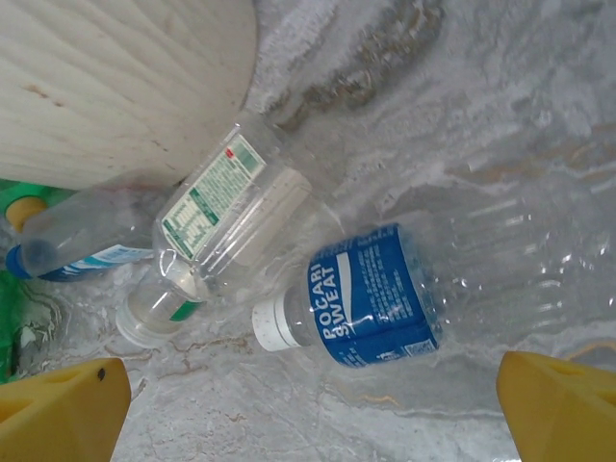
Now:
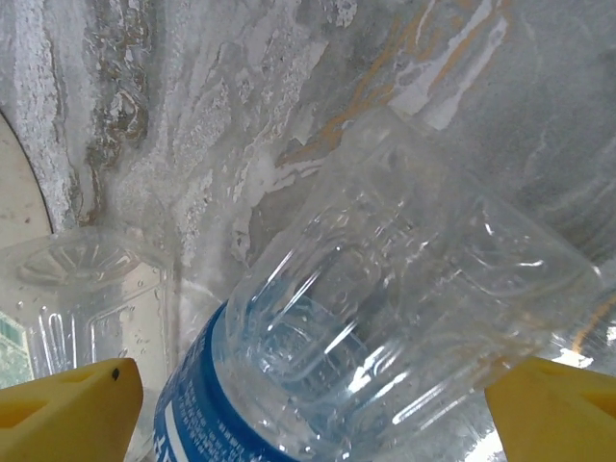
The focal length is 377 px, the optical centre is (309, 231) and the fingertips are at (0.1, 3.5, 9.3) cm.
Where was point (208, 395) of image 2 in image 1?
[398, 253]
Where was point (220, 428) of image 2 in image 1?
[394, 274]
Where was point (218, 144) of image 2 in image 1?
[413, 139]
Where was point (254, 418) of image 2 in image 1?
[416, 276]
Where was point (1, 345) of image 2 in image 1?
[231, 165]
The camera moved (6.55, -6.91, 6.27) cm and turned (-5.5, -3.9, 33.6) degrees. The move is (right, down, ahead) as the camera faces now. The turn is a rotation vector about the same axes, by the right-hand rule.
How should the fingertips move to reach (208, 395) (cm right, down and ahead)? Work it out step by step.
Same point in image 1: (398, 253)
Lens distortion: small
Without the rotation = (398, 253) rotated by (5.5, 3.9, -33.6) degrees = (411, 157)
Parallax in y = 157 - 395 = -238 px
Pixels from centre = 157 - 231 = -74 px
Depth = (focal length * move down - pixels from centre * move ahead) / parallax = (377 * (-6.91) - (-74) * 6.27) / (-238) = (-2605.07 - (-463.98)) / (-238) = -2141.09 / (-238) = 9.0 cm
Right of the camera = (x - centre x) * depth / focal length = (208 - 309) * 9.0 / 377 = -2.4 cm
Down from the camera = (y - centre y) * depth / focal length = (395 - 231) * 9.0 / 377 = 3.9 cm
From the fingertips = (right, down, depth) - fingertips = (-2.4, 3.9, 9.0) - (0.1, 3.5, 9.3) = (-2.5, 0.4, -0.3) cm
Would closing now pinch that exact spot? maybe
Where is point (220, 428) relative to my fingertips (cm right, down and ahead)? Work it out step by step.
Same point in image 1: (394, 274)
Lens distortion: small
Without the rotation = (394, 274) rotated by (5.5, 3.9, -33.6) degrees = (419, 178)
Parallax in y = 178 - 428 = -250 px
Pixels from centre = 178 - 231 = -53 px
Depth = (focal length * move down - pixels from centre * move ahead) / parallax = (377 * (-6.91) - (-53) * 6.27) / (-250) = (-2605.07 - (-332.31)) / (-250) = -2272.76 / (-250) = 9.1 cm
Right of the camera = (x - centre x) * depth / focal length = (220 - 309) * 9.1 / 377 = -2.1 cm
Down from the camera = (y - centre y) * depth / focal length = (428 - 231) * 9.1 / 377 = 4.8 cm
From the fingertips = (right, down, depth) - fingertips = (-2.1, 4.8, 9.1) - (0.1, 3.5, 9.3) = (-2.2, 1.3, -0.2) cm
Would closing now pinch that exact spot? maybe
